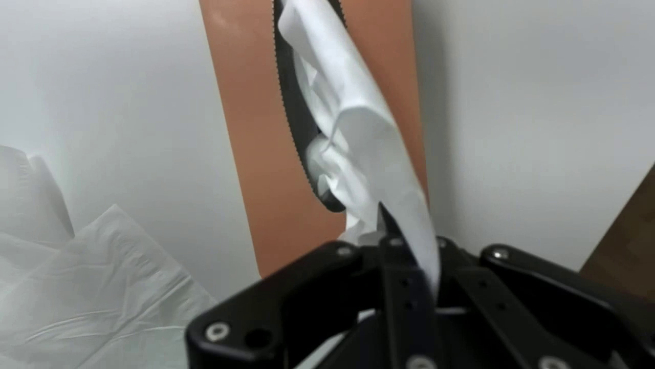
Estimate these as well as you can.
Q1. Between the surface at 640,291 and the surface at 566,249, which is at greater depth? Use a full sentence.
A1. Comparing how far the surface at 640,291 and the surface at 566,249 are from the camera, the farther is the surface at 640,291.

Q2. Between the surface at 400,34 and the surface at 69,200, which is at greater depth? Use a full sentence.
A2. Comparing how far the surface at 400,34 and the surface at 69,200 are from the camera, the farther is the surface at 69,200.

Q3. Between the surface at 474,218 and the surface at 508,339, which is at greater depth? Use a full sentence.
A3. Comparing how far the surface at 474,218 and the surface at 508,339 are from the camera, the farther is the surface at 474,218.

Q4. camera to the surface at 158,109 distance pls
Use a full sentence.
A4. The camera sees the surface at 158,109 at a depth of 13.2 inches.

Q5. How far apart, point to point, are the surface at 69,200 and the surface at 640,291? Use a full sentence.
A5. The distance of the surface at 69,200 from the surface at 640,291 is about 63.1 inches.

